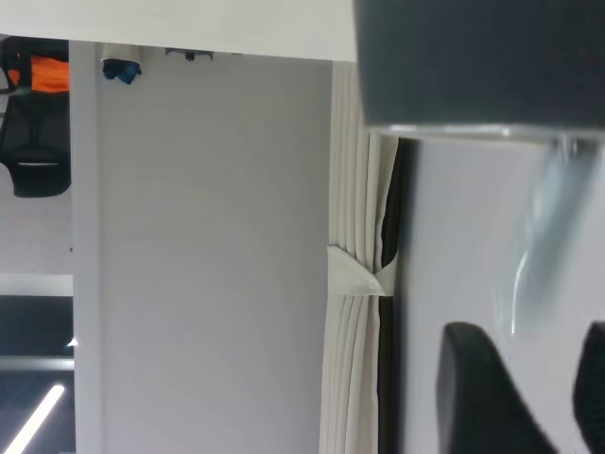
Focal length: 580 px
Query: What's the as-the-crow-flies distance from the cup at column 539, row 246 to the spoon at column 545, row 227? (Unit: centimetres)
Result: approximately 2.5 cm
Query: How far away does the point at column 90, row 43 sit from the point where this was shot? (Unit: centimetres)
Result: approximately 136.1 cm
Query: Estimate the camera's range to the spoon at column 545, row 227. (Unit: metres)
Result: approximately 0.625 m
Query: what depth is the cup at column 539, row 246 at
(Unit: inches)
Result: approximately 25.2 in
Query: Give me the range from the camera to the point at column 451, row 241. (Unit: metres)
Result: approximately 0.906 m
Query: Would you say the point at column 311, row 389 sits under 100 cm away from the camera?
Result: nope
